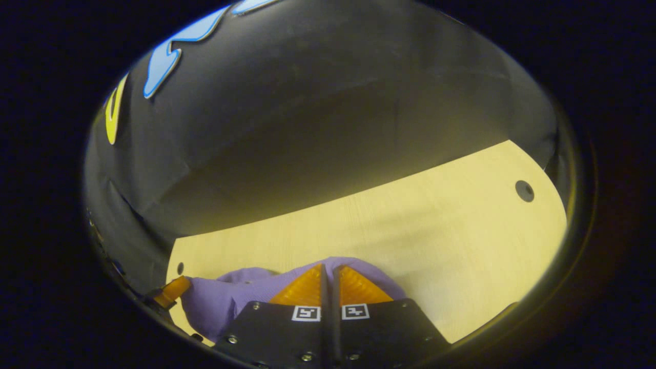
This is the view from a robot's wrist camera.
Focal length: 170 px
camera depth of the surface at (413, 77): 146 mm
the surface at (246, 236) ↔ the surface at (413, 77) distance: 426 mm
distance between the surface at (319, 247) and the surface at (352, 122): 205 mm
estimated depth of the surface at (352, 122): 196 mm
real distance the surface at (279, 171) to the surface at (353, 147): 118 mm
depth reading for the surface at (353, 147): 226 mm
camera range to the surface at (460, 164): 242 mm
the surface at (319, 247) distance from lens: 233 mm
